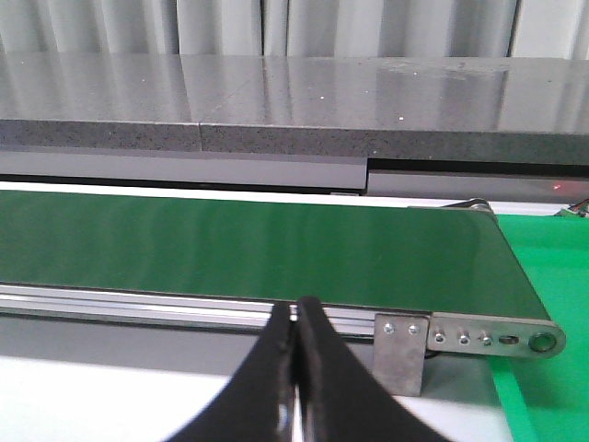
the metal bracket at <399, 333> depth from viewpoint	0.298 metres
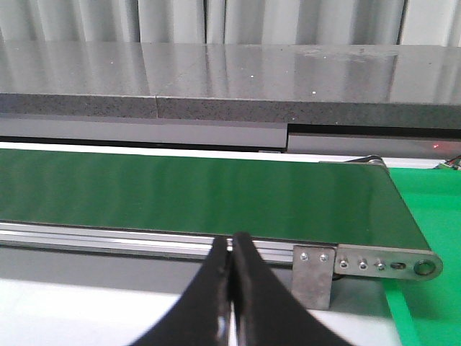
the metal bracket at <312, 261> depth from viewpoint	0.299 metres
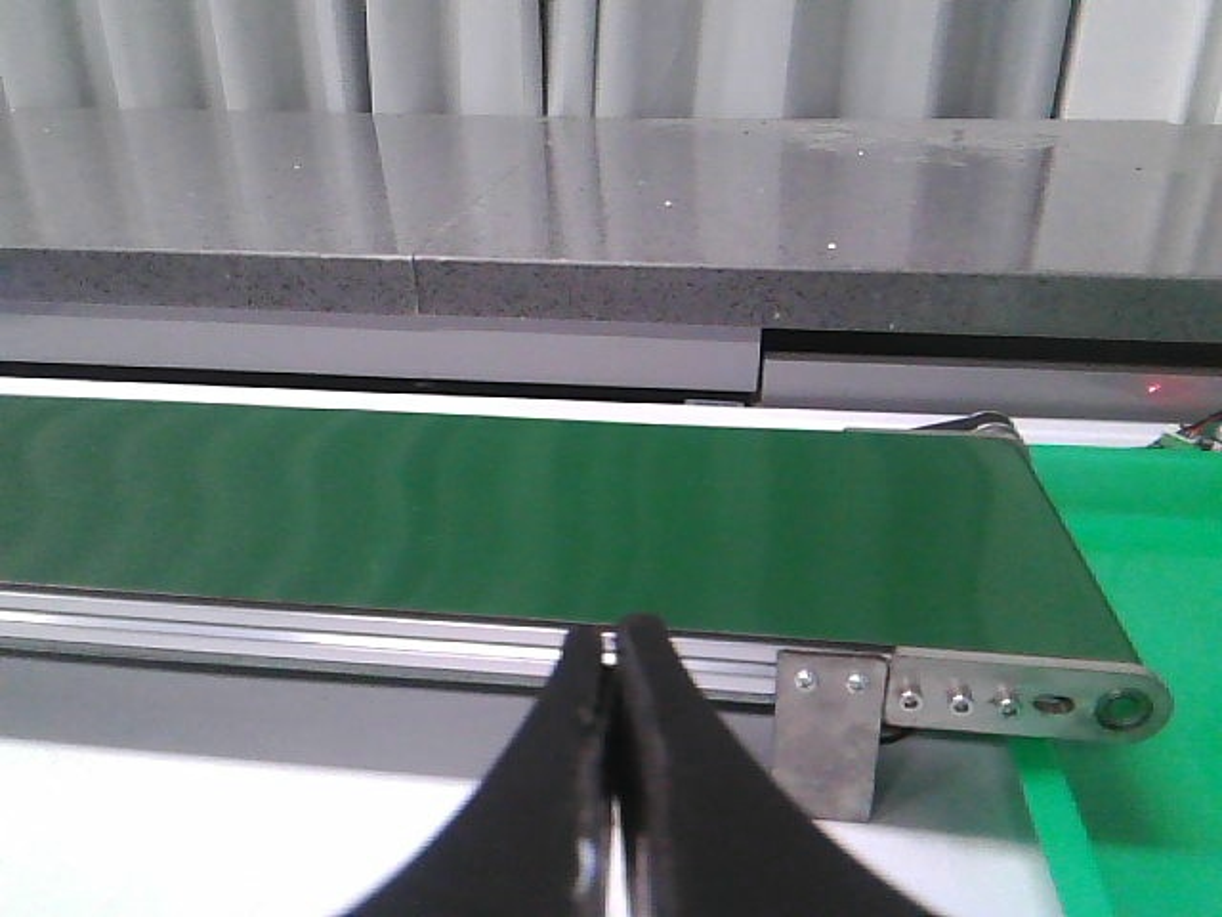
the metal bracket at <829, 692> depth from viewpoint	0.299 metres
